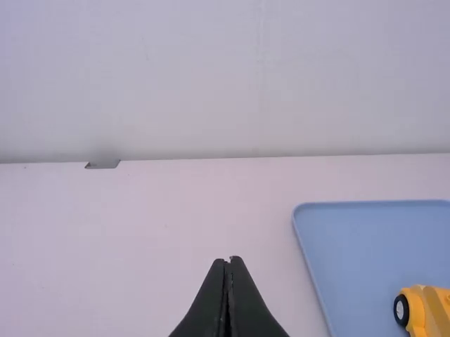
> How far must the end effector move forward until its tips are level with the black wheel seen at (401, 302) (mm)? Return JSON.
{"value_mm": 120}
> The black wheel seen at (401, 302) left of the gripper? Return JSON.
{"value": false}
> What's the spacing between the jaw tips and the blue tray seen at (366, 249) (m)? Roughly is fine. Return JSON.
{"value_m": 0.33}
